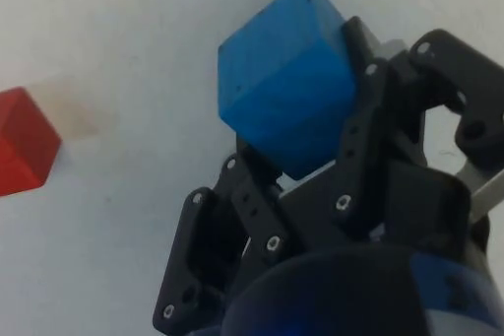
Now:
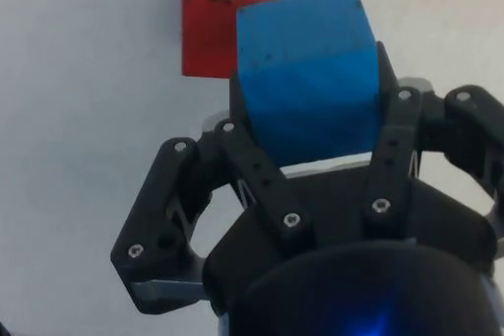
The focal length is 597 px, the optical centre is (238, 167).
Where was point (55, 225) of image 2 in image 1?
[23, 316]
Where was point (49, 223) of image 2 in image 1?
[18, 316]
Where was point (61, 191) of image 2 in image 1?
[8, 291]
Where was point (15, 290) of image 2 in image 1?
out of view
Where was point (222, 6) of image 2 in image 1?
out of view
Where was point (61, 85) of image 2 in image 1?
out of view
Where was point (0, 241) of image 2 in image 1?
out of view
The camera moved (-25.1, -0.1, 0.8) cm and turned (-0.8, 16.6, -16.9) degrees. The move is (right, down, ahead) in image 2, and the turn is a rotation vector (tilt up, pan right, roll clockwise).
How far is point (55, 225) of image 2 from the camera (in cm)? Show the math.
Same point in image 1: (23, 316)
Lens distortion: small
Without the rotation = (23, 316) rotated by (0.8, -16.6, 16.9) degrees = (-241, 224)
Parallax in x = -241 - 55 = -296 px
Pixels from centre = -241 - 238 = -479 px
Depth = (focal length · move right - pixels from centre · move ahead) / parallax = (597 · (-25.1) - (-479) · 0.8) / (-296) = (-14984.7 - (-383.2)) / (-296) = -14601.5 / (-296) = 49.3 cm
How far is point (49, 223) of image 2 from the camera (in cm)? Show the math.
Same point in image 1: (18, 316)
Lens distortion: small
Without the rotation = (18, 316) rotated by (0.8, -16.6, 16.9) degrees = (-248, 222)
Parallax in x = -248 - 49 = -297 px
Pixels from centre = -248 - 238 = -486 px
Depth = (focal length · move right - pixels from centre · move ahead) / parallax = (597 · (-25.1) - (-486) · 0.8) / (-297) = (-14984.7 - (-388.8)) / (-297) = -14595.9 / (-297) = 49.1 cm
